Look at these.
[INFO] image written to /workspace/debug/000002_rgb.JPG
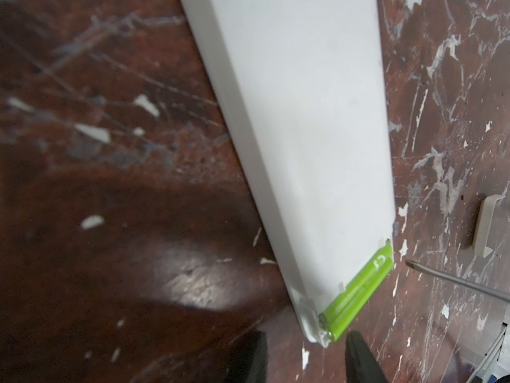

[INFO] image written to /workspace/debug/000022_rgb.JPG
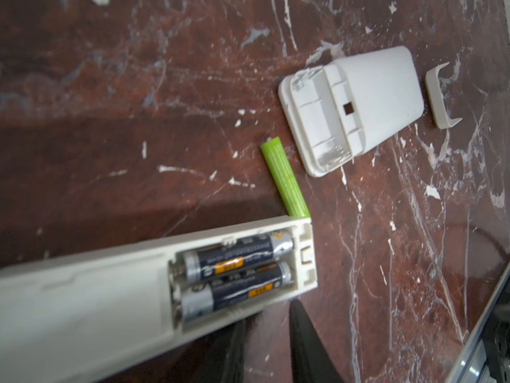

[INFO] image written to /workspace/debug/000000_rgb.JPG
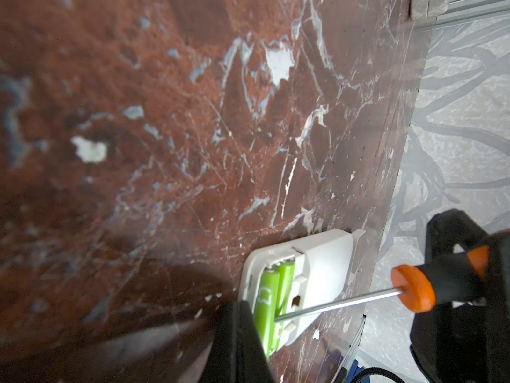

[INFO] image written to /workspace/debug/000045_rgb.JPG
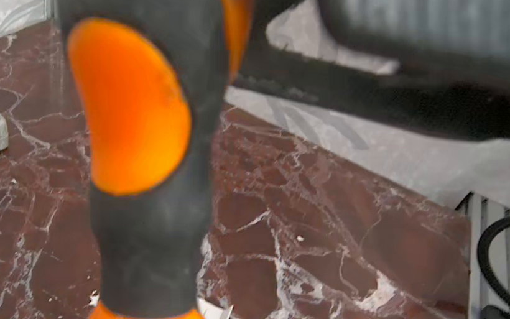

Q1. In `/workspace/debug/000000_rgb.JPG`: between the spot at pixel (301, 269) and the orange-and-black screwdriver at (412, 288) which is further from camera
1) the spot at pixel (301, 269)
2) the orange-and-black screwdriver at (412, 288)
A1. 1

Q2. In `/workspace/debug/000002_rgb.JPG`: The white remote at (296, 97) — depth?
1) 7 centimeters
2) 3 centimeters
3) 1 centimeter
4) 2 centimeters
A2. 1

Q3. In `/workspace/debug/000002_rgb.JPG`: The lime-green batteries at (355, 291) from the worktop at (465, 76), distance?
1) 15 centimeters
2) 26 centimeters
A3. 1

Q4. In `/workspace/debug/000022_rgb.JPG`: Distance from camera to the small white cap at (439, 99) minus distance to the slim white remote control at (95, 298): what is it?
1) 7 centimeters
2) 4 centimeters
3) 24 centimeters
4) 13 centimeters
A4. 4

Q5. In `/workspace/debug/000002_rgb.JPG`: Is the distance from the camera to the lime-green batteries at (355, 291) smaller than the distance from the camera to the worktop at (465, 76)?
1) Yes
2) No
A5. 1

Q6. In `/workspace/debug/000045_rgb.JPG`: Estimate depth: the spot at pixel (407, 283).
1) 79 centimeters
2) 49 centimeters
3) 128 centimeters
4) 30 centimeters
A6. 2

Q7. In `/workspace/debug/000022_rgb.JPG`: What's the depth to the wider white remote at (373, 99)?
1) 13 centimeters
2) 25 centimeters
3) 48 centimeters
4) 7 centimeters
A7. 1

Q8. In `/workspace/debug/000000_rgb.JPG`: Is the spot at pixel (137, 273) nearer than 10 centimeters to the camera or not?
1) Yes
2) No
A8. 1

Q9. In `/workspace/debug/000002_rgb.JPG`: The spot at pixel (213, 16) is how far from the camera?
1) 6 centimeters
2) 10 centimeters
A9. 1

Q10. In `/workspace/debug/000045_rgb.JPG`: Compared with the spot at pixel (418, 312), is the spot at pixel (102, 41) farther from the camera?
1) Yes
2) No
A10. 2

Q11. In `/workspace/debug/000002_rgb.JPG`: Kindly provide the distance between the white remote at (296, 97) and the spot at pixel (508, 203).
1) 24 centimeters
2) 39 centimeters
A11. 2

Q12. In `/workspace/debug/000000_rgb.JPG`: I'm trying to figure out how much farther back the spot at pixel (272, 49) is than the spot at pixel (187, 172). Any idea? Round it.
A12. 2 centimeters.

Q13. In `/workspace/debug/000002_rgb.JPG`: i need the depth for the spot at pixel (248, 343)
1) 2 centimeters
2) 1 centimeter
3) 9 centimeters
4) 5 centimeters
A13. 3

